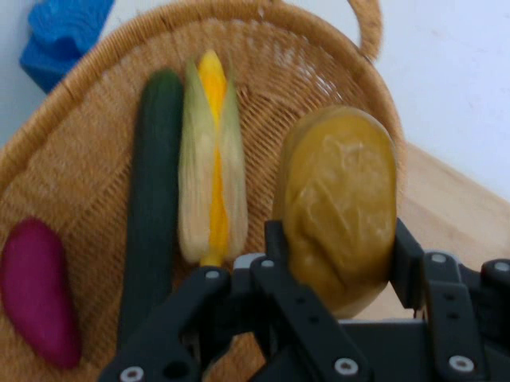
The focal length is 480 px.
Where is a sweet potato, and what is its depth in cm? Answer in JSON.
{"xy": [36, 290], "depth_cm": 35.9}
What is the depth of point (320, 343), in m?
0.101
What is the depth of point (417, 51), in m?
0.462
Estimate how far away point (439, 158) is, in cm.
42.2
